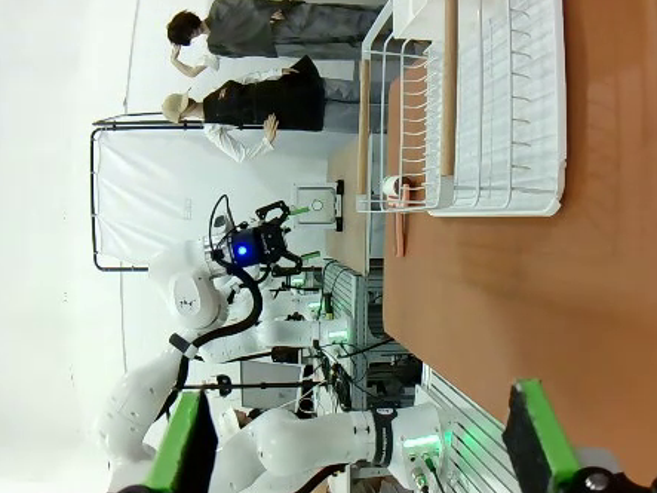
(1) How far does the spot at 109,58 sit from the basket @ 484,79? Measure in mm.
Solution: approx. 3047 mm
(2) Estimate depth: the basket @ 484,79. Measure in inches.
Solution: approx. 28.5 in
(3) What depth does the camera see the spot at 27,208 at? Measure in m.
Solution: approx. 3.052 m
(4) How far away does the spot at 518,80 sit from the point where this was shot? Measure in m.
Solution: approx. 0.657 m
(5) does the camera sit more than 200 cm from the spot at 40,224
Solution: yes
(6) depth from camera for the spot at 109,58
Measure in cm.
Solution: approx. 310.9 cm
